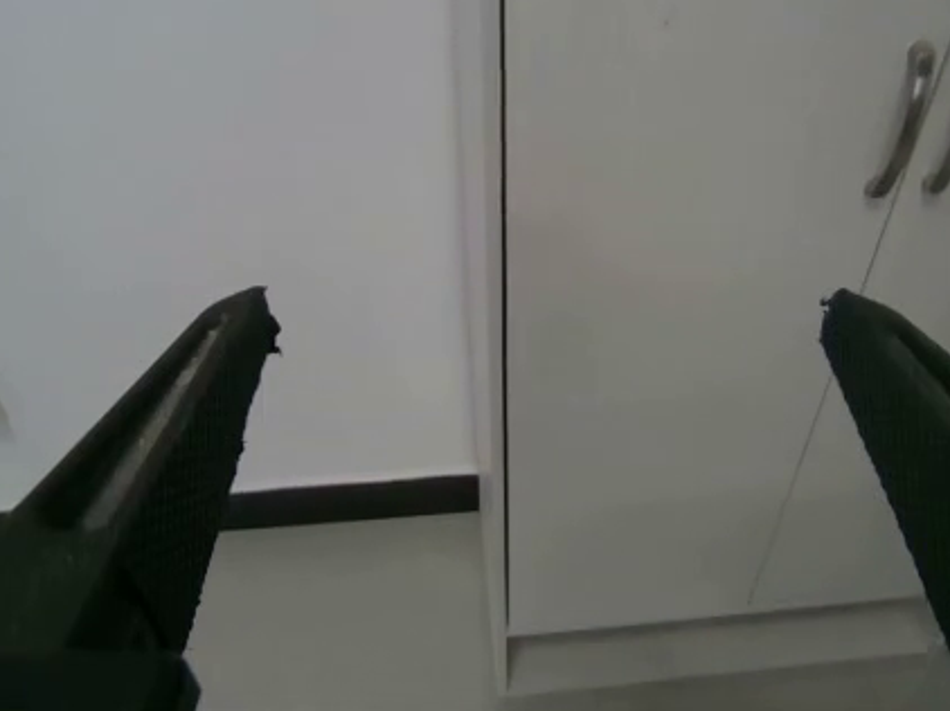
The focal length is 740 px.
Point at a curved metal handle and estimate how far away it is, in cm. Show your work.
Location: (924, 52)
Opposite edges: (880, 197), (928, 44)
Apparent size = sqrt((928 - 880)^2 + (197 - 44)^2) = 160 px
Real size: about 9.8 cm
Depth = focal length * real size / apparent size = 740 * 9.8 / 160 = 45.3 cm
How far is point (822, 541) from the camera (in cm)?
77.1
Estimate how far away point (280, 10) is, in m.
0.68
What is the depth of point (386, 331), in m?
0.90
